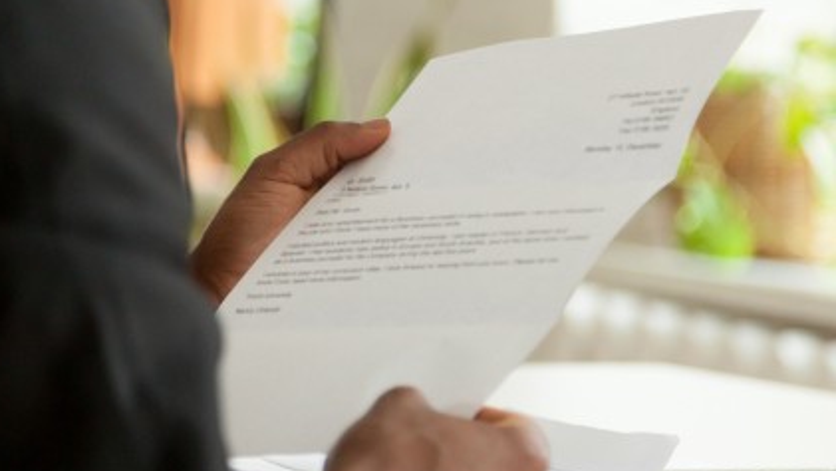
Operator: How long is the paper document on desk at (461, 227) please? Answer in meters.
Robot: 0.29 meters
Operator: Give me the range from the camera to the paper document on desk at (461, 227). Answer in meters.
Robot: 1.34 meters
